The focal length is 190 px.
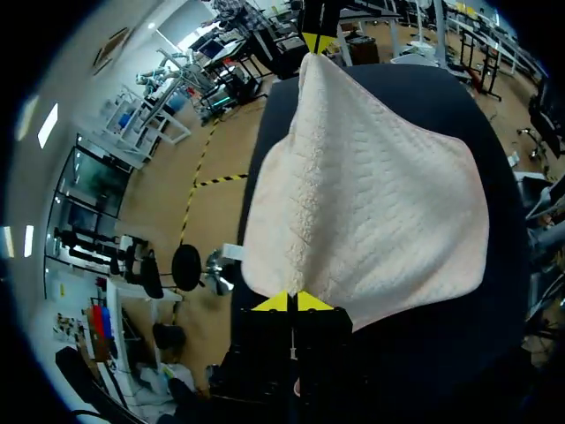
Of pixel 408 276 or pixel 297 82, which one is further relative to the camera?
pixel 297 82

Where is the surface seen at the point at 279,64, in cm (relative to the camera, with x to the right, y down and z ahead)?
(-9.9, -151.1, 136.5)

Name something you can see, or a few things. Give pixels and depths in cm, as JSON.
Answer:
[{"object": "towel", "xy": [371, 194], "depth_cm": 16.9}]

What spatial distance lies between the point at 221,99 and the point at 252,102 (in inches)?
16.58

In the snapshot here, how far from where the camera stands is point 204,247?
1.40 meters

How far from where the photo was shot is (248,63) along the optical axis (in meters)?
2.01

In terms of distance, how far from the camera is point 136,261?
1.74 meters

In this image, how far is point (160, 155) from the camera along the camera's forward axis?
7.866 ft

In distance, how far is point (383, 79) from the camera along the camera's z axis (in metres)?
0.38

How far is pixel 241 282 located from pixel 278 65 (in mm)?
1954

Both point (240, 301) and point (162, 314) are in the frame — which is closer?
point (240, 301)

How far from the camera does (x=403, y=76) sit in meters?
0.35

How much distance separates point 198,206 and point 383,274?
169.6cm

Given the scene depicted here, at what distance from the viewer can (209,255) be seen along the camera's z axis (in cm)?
133.6

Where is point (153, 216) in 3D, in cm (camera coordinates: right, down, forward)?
(-173.9, -2.3, 192.8)

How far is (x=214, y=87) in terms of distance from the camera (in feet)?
5.61

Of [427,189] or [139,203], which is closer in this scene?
[427,189]

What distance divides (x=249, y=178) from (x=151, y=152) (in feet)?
11.41
